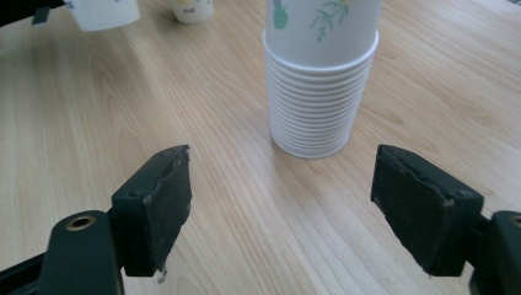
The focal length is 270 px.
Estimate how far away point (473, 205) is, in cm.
6.3
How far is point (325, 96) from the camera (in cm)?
16.9
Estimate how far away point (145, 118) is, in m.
0.27
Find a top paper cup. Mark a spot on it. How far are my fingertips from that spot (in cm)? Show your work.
Where the fingertips would meet: at (281, 162), depth ≈ 11.2 cm
Top paper cup: at (321, 32), depth ≈ 13.6 cm
Forward = object depth − fingertip depth = 13.6 − 11.2 = 2.4 cm
Right of the fingertips ≈ 2.2 cm
Down from the fingertips ≈ -6.5 cm
Distance = √(forward² + right² + down²) = √(2.4² + 2.2² + (-6.5)²) = 7.3 cm
